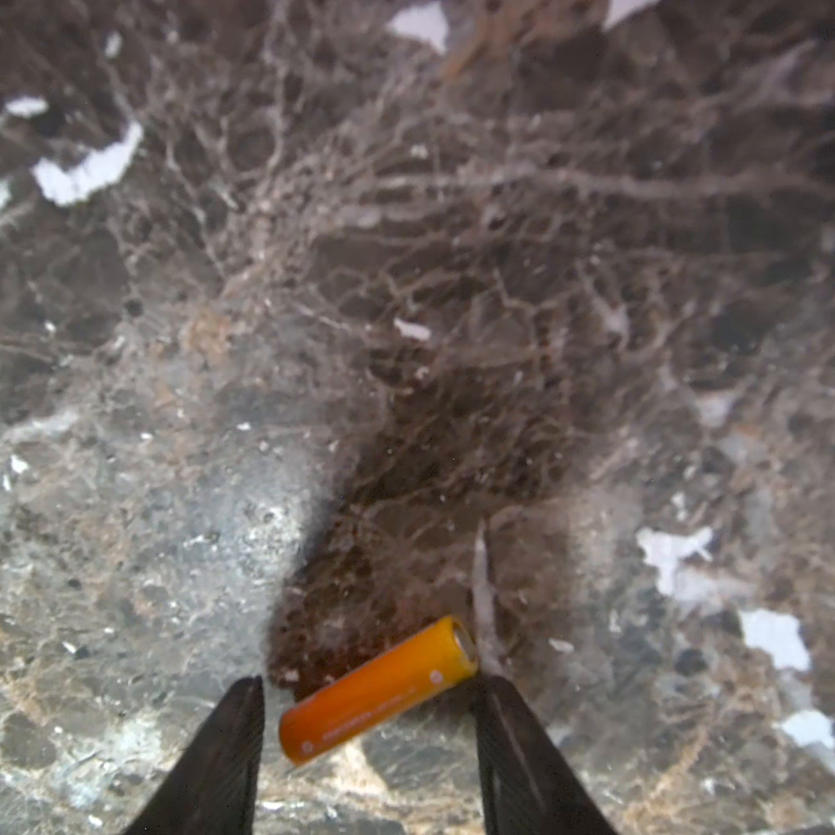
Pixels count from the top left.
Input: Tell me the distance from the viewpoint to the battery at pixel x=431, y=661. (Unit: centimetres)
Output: Approximately 8.7 centimetres.
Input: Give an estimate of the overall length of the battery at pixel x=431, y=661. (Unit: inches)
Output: Approximately 1.7 inches.
